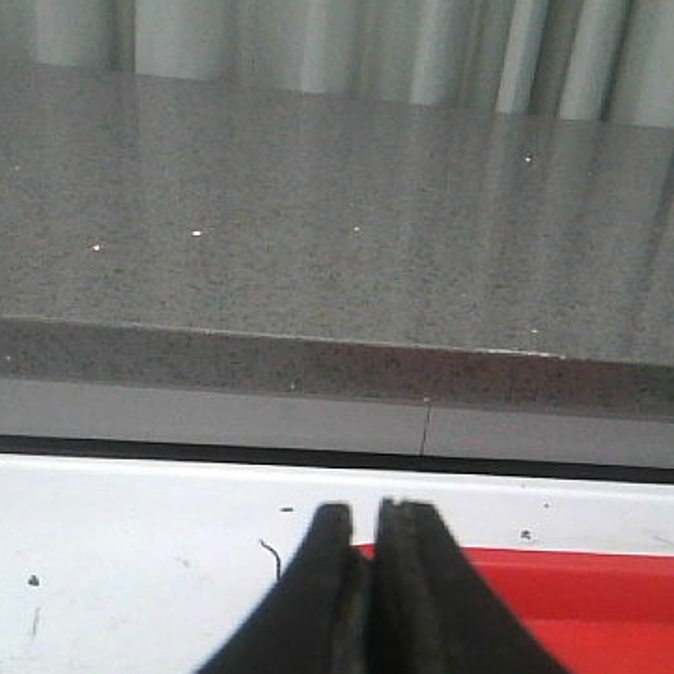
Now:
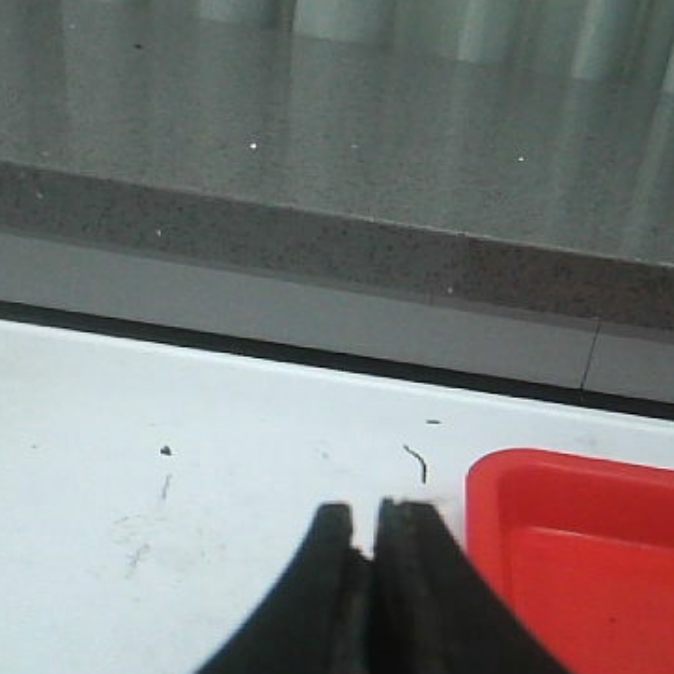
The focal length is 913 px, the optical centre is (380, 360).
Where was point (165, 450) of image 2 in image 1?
[32, 581]
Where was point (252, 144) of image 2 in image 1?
[96, 246]
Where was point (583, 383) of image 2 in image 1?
[422, 450]
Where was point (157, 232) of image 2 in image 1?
[7, 357]
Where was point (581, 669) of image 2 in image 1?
out of view
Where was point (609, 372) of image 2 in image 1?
[443, 440]
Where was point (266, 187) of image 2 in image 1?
[110, 303]
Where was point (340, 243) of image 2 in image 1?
[185, 354]
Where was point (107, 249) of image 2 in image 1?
out of view
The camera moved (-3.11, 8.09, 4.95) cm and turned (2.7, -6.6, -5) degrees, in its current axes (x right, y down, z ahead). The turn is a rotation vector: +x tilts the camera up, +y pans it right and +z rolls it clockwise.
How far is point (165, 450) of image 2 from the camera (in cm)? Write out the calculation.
In image 1: (32, 581)
Lens distortion: small
With the camera's turn undone = (32, 581) rotated by (-2.7, 6.6, 5) degrees = (125, 592)
Disparity in y = 592 − 450 = 142 px
Pixels from centre = 592 − 360 = 232 px
Depth = (focal length × move down − pixels from centre × move ahead) ÷ disparity = (913 × 8.09 − 232 × 4.95) ÷ 142 = (7386.17 − 1148.4) ÷ 142 = 6237.77 ÷ 142 = 43.9 cm
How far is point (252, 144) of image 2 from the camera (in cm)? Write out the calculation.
In image 1: (96, 246)
Lens distortion: small
With the camera's turn undone = (96, 246) rotated by (-2.7, 6.6, 5) degrees = (218, 273)
Disparity in y = 273 − 144 = 129 px
Pixels from centre = 273 − 360 = -87 px
Depth = (focal length × move down − pixels from centre × move ahead) ÷ disparity = (913 × 8.09 − (-87) × 4.95) ÷ 129 = (7386.17 − (-430.65)) ÷ 129 = 7816.82 ÷ 129 = 60.6 cm
